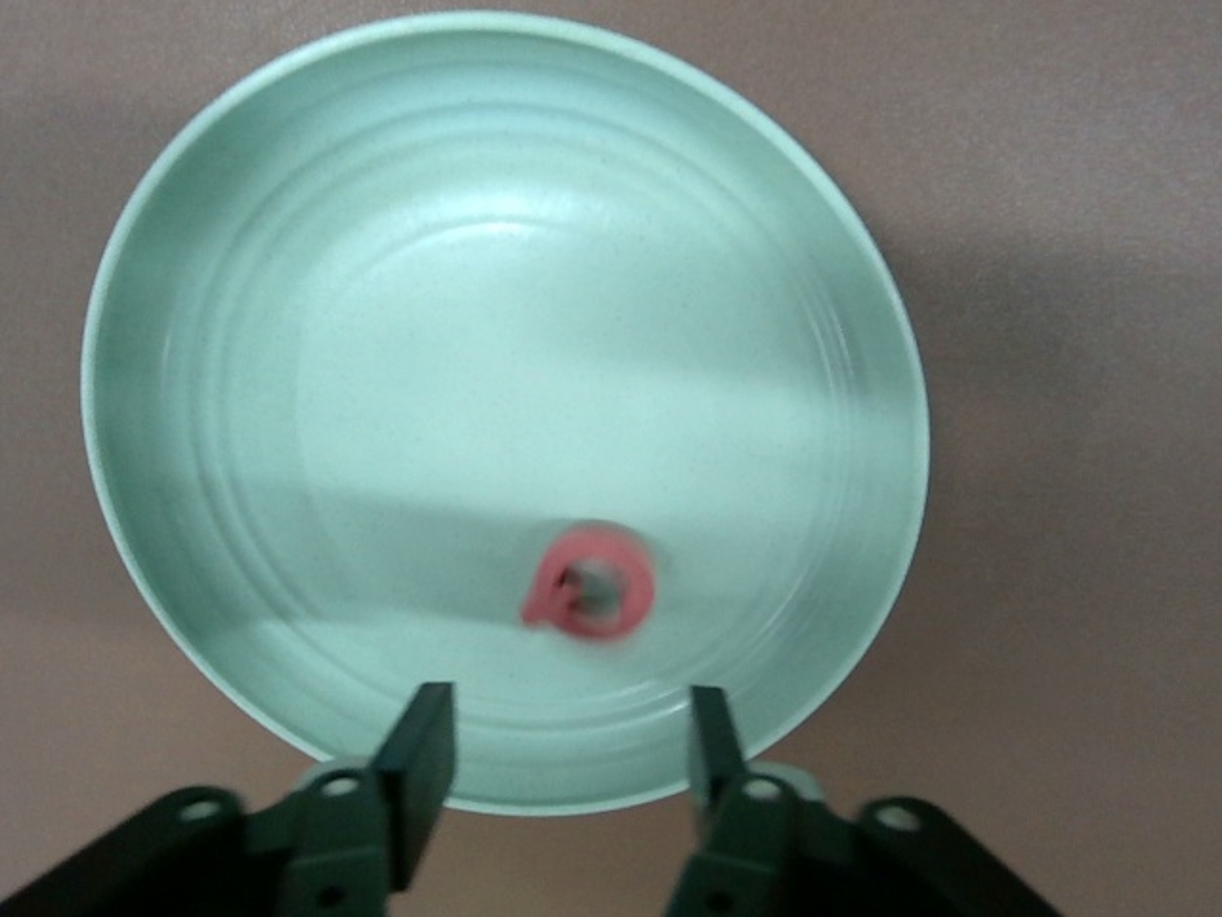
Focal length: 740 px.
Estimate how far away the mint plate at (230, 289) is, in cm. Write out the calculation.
Physical size ≈ 19.3 cm
Opposite edges: (100, 266), (911, 555)
Size in pixels = √((911 - 100)² + (555 - 266)²) = 861 px
Depth = focal length × physical size / size in pixels = 740 × 19.3 / 861 = 16.6 cm
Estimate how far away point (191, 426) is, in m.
0.192
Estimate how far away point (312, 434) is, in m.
0.197
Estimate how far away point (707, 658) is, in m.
0.212
